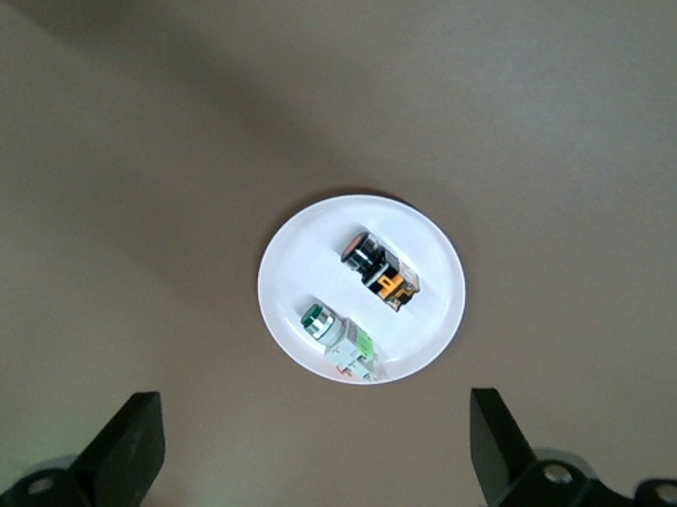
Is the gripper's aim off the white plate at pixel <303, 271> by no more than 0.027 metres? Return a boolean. False
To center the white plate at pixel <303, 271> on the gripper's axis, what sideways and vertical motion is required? 0.029 metres to the left / 0.033 metres down
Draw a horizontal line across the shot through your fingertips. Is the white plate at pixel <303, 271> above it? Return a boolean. True
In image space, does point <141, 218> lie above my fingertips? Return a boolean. True
